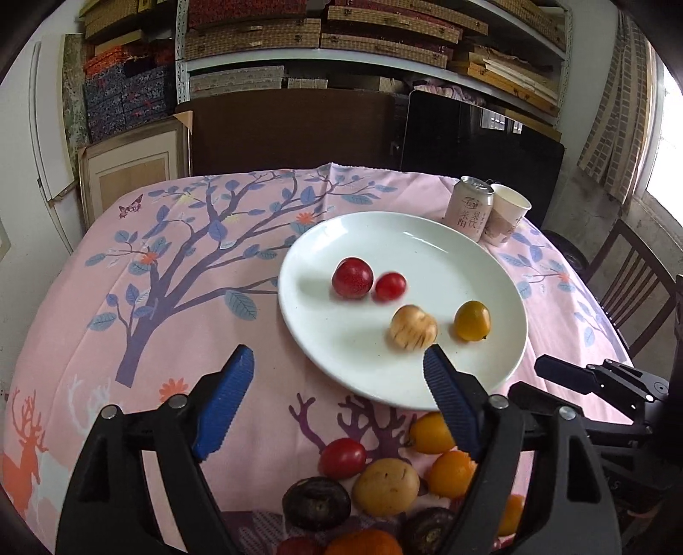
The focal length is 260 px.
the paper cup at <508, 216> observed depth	318 millimetres
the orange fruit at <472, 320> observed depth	211 millimetres
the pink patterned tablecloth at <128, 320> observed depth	212 millimetres
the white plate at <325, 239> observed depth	296 millimetres
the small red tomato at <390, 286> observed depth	254 millimetres
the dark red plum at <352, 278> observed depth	237 millimetres
